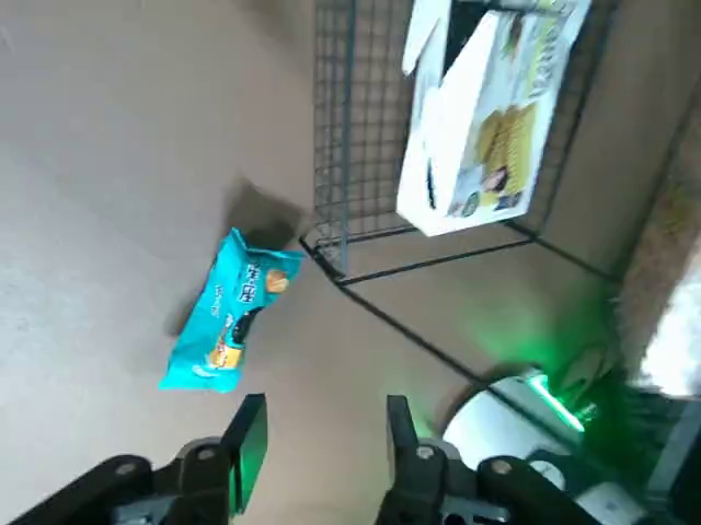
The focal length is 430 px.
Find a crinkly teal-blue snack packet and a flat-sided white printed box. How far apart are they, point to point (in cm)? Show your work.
Crinkly teal-blue snack packet: at (225, 317), depth: about 26.2 cm
Flat-sided white printed box: at (493, 143), depth: about 26.5 cm
Offset in the image plane: about 19.9 cm
Depth offset = 26.5 - 26.2 = 0.3 cm
Straight-line distance = sqrt(offset in the image plane^2 + depth offset^2) = sqrt(19.9^2 + 0.3^2) = 19.9 cm
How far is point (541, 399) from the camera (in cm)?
49.9
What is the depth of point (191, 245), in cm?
26.9
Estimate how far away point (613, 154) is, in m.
0.419
